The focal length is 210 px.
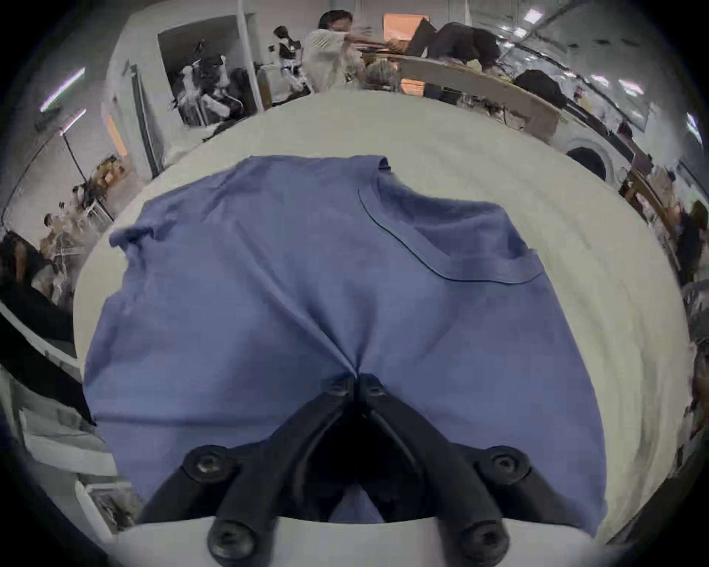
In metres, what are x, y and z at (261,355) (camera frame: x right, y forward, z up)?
(-0.058, 0.118, -0.044)

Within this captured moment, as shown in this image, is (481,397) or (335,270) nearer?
(481,397)

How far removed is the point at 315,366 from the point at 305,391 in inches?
0.63

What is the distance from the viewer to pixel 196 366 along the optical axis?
11.4 cm

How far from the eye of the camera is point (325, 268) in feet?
0.454

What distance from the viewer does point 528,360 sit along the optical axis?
9.9 cm

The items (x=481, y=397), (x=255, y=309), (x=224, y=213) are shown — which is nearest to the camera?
(x=481, y=397)

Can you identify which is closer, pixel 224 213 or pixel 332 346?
pixel 332 346

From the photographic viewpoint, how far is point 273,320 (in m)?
0.127

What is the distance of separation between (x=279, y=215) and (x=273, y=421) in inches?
6.12

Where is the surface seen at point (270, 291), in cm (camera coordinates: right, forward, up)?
(-5.7, 13.5, -0.5)

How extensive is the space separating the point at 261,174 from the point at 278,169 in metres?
0.020

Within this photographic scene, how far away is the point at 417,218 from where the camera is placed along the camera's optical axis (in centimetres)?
15.1

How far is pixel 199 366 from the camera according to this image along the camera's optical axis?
114 mm

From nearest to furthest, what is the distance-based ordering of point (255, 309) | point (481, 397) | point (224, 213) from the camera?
point (481, 397), point (255, 309), point (224, 213)

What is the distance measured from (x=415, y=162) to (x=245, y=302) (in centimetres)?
22.0

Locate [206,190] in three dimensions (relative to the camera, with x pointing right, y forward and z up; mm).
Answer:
(-190, 208, 120)

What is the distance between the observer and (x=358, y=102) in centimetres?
38.5

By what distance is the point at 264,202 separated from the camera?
17.8 cm

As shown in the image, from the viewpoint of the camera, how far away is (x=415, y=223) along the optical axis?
0.489 feet

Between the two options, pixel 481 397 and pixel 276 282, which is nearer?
pixel 481 397

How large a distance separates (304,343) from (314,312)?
0.065 feet

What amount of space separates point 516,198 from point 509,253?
5.01 inches
